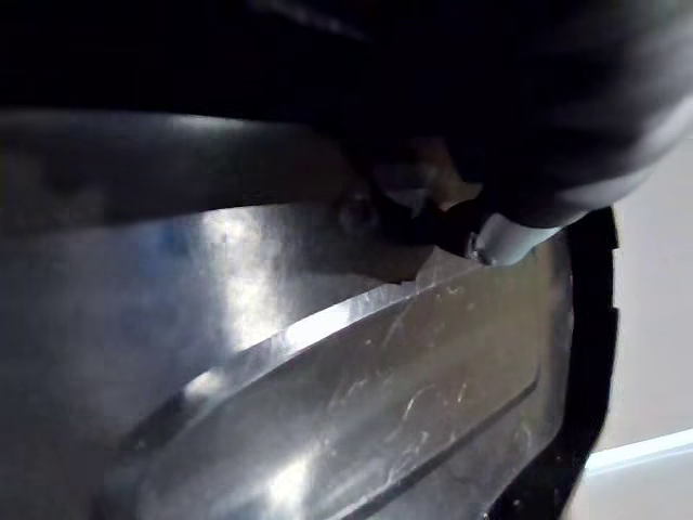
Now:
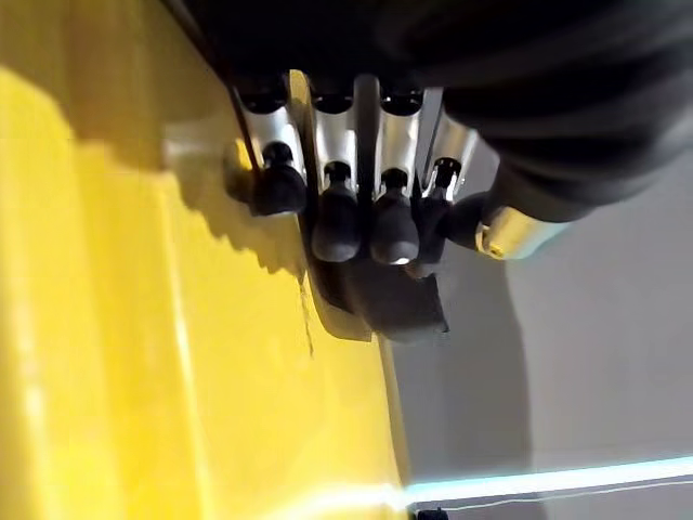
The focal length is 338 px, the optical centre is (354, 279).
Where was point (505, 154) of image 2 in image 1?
on the gripper
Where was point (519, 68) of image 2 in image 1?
on the gripper
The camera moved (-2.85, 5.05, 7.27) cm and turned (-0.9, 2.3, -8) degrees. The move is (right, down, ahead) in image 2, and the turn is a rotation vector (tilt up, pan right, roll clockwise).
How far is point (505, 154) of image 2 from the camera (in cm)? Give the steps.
In image 1: it moves with the camera, so can't triangulate
Depth ≈ 6.0 cm
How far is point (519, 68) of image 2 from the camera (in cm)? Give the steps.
In image 1: it moves with the camera, so can't triangulate
Depth ≈ 4.7 cm
